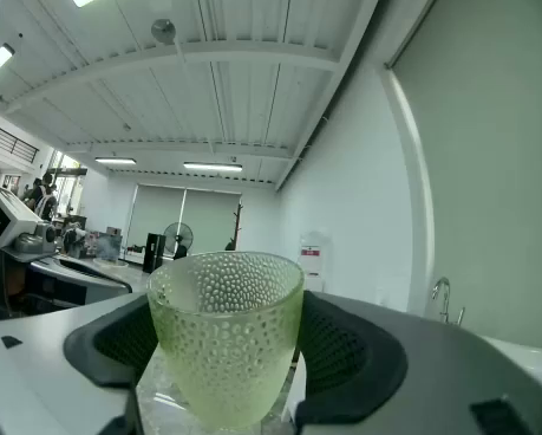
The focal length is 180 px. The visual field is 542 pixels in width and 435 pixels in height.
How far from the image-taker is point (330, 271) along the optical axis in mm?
1791

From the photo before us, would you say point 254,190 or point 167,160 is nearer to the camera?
point 167,160

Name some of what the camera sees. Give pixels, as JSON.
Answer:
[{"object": "pale green dimpled glass cup", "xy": [227, 345]}]

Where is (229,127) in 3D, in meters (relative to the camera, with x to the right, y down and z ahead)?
(-0.619, -1.447, 2.577)

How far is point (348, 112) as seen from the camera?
5.324ft

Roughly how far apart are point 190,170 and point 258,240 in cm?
266.6

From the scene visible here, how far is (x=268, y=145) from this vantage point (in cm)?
315.2

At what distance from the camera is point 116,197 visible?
426.3 cm

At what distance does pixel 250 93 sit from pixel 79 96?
267.1 centimetres

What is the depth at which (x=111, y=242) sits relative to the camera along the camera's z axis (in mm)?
3740

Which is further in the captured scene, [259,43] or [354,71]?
[354,71]

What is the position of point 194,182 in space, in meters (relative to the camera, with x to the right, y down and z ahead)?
(-2.216, -1.015, 4.788)

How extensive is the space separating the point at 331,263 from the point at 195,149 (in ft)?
9.531

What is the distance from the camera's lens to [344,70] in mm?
1353

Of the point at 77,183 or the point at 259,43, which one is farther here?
the point at 77,183

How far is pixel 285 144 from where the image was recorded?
308.2 cm

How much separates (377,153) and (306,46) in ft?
3.817

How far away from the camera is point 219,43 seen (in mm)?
1153
